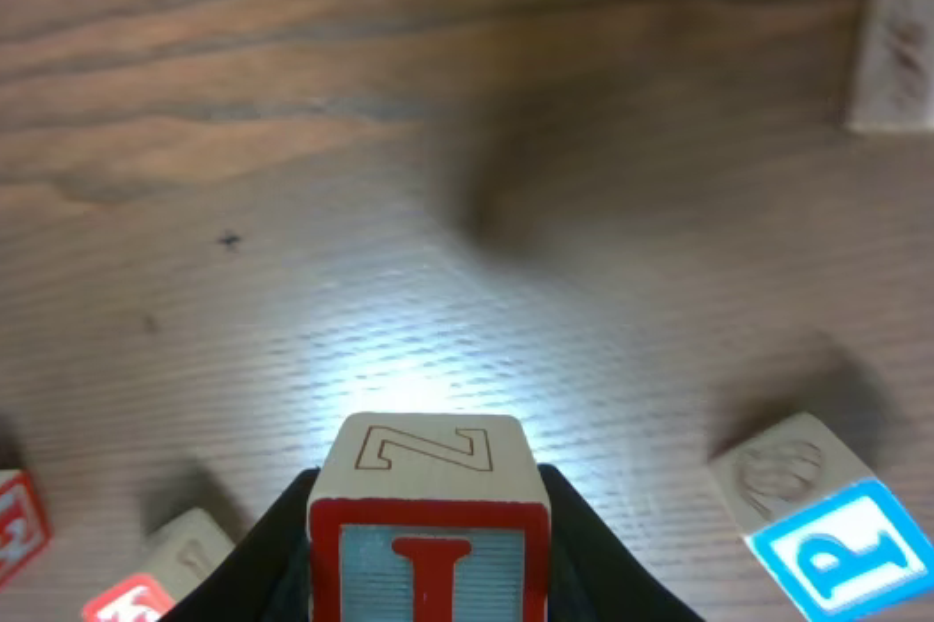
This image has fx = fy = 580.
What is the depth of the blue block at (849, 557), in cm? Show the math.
Real span: about 3.0 cm
Edges: (785, 590), (916, 524)
Span in the image = sqrt((916 - 785)^2 + (590 - 524)^2) = 147 px
Distance from the camera = focal length * real span / span in the image = 580 * 3.0 / 147 = 11.8 cm
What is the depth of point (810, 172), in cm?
13.1
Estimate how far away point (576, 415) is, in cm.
15.7
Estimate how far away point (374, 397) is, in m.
0.17
